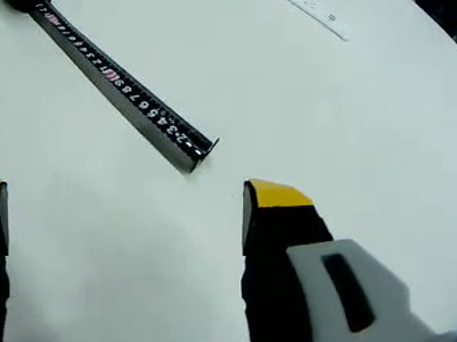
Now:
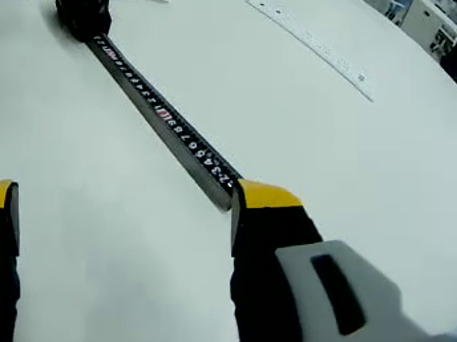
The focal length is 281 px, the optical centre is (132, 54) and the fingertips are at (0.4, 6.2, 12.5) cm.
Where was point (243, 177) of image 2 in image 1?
[204, 133]
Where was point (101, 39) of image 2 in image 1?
[43, 6]
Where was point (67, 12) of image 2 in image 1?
out of view
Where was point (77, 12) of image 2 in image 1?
out of view
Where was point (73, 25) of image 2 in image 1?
out of view
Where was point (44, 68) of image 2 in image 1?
out of view
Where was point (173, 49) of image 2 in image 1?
[120, 7]
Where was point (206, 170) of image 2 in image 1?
[160, 130]
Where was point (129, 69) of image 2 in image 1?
[72, 32]
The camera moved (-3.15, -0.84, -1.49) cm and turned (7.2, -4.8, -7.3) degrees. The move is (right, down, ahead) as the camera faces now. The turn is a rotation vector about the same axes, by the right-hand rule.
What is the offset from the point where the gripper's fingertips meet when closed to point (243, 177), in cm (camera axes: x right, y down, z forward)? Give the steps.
Match in image 1: (204, 133)
Lens distortion: too large to triangulate
Depth by eye ≈ 21.3 cm
Right of the camera ≈ 9.6 cm
Down from the camera ≈ 10.7 cm
From the fingertips = (right, down, depth) − fingertips = (9.6, 10.7, 21.3) − (0.4, 6.2, 12.5) = (9.2, 4.5, 8.8) cm
Would the fingertips close on that exact spot? no
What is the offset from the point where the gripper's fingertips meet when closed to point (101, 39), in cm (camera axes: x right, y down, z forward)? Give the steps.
Match in image 1: (43, 6)
Lens distortion: too large to triangulate
Depth by eye ≈ 32.8 cm
Right of the camera = (x − centre x) × depth / focal length = (101 − 132) × 32.8 / 281 = -3.6 cm
Down from the camera = (y − centre y) × depth / focal length = (39 − 54) × 32.8 / 281 = -1.8 cm
From the fingertips = (right, down, depth) − fingertips = (-3.6, -1.8, 32.8) − (0.4, 6.2, 12.5) = (-4.0, -8.0, 20.3) cm
Would the fingertips close on that exact spot? no
